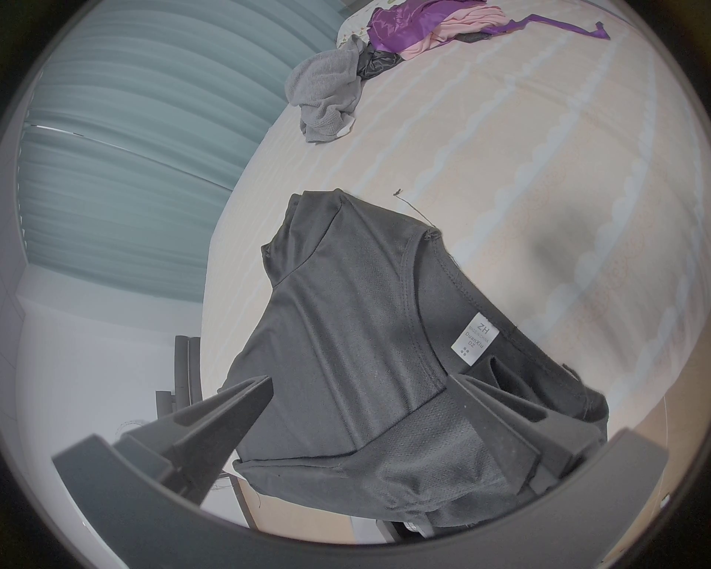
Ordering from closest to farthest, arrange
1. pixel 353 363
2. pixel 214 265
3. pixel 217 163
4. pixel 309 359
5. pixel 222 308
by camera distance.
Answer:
pixel 353 363, pixel 309 359, pixel 222 308, pixel 214 265, pixel 217 163

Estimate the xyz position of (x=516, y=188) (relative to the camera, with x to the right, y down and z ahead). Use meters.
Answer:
(0.127, -0.075, 0.113)

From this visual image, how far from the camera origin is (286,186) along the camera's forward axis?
385mm

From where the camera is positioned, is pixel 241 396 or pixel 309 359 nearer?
pixel 241 396

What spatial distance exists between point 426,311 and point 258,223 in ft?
1.547

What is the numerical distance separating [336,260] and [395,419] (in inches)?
6.83

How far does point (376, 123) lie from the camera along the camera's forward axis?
0.236m

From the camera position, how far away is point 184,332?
1.780 m

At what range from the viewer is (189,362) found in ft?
5.171

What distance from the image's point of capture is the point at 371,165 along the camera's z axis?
0.725 feet

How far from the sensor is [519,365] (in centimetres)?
9.3

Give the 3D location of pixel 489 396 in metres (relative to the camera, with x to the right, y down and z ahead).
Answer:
(0.055, 0.045, 0.061)

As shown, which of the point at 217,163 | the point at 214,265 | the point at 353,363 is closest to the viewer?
the point at 353,363

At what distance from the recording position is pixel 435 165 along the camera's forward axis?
0.536ft

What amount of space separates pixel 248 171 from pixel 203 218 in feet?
3.206

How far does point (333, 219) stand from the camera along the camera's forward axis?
239 mm

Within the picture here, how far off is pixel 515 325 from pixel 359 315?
0.131 metres

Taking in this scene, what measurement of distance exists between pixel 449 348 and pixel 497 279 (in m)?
0.060

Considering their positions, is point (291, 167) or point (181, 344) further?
point (181, 344)

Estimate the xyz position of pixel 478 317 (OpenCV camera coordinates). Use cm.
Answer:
(8.6, 2.3, 11.9)

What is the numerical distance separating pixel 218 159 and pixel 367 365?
5.581ft

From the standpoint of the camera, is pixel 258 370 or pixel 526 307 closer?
pixel 526 307

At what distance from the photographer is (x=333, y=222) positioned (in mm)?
239
